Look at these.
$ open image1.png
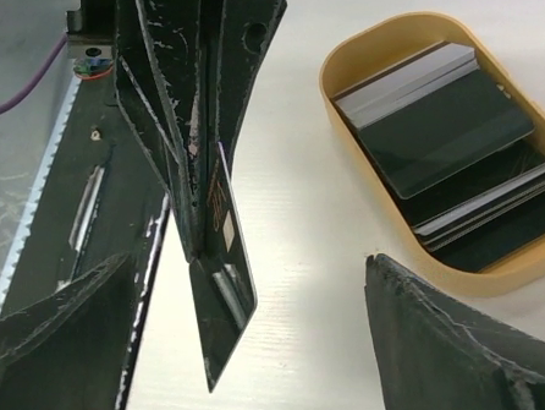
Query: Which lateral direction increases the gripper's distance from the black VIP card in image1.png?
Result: left
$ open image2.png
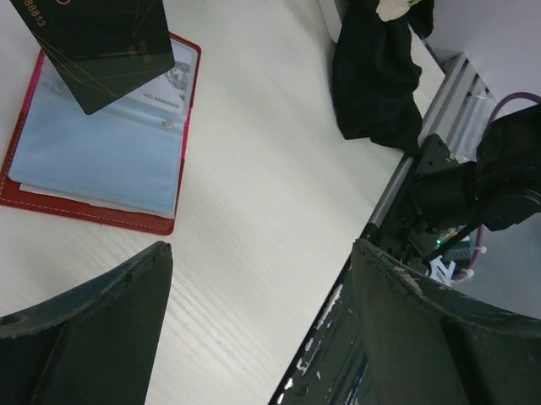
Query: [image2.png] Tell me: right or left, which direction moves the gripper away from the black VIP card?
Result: right
